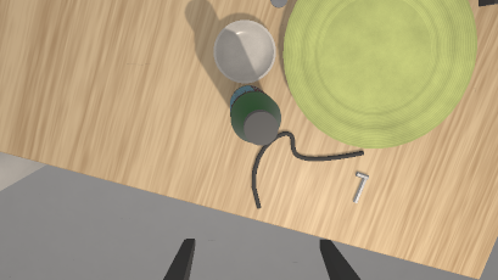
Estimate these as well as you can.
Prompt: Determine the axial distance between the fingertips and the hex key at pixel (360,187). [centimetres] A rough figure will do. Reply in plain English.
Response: In the gripper's forward direction, the gap from the tips to the hex key at pixel (360,187) measures 30 centimetres.

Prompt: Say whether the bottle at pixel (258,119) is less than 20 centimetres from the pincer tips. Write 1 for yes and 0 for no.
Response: 1

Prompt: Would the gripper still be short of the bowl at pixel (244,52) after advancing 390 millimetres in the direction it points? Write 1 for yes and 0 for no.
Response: 0

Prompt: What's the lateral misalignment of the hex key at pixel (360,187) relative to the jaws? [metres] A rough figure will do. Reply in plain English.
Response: The left/right displacement of the hex key at pixel (360,187) relative to the tool tip is 0.17 metres right.

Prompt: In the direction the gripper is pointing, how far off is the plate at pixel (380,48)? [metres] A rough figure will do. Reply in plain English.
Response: Only counting the approach direction, the plate at pixel (380,48) is forward of the fingertip plane by 0.31 metres.

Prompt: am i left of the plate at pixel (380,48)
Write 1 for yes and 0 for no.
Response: 1

